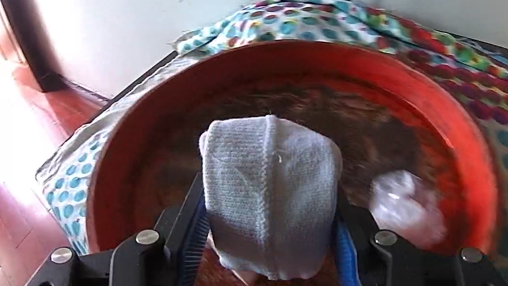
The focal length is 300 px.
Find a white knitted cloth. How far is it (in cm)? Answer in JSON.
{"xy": [272, 173], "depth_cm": 8.6}
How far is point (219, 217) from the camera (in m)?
0.09
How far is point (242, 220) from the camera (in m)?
0.09
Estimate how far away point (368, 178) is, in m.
0.23
